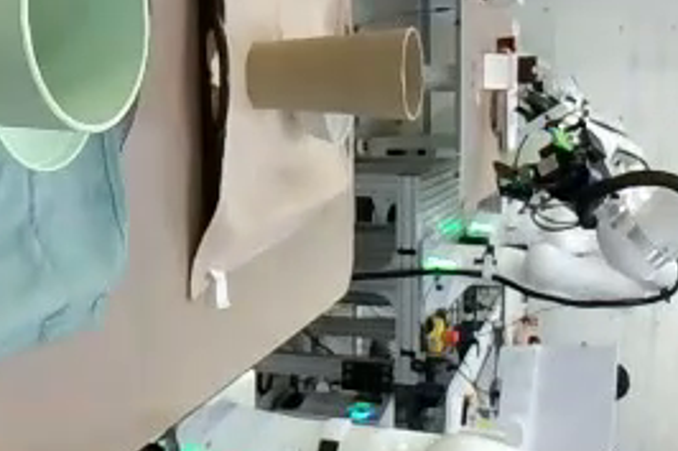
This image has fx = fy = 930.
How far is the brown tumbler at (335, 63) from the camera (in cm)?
86.7
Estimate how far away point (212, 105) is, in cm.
82.2
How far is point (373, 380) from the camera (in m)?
2.63
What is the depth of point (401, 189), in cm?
271.8
